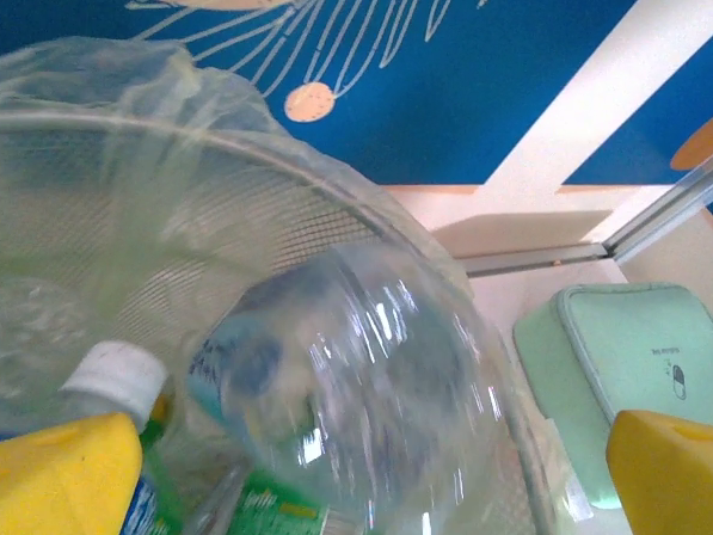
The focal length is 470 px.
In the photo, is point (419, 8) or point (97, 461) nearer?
point (97, 461)

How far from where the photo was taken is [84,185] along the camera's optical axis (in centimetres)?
18.3

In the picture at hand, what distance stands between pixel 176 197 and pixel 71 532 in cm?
14.2

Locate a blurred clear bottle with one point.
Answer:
[340,370]

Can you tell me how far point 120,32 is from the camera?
0.793 feet

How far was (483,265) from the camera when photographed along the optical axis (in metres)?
0.64

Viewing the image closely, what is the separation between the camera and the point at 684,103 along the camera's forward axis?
488 millimetres

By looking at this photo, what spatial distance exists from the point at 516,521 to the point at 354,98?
28.1 centimetres

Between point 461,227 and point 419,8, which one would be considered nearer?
point 419,8

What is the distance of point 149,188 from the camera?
19.0 cm

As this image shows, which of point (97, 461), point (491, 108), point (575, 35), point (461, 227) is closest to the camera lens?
point (97, 461)

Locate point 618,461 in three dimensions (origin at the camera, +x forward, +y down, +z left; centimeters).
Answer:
(9.0, 3.8, -5.1)

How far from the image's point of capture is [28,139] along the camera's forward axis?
16.1 cm

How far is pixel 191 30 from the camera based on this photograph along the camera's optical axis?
0.25 m

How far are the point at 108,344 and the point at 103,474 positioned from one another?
6.9 cm

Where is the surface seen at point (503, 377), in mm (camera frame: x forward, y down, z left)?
(169, 40, -53)

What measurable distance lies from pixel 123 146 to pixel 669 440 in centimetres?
18.4

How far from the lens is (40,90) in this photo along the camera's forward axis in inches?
6.28
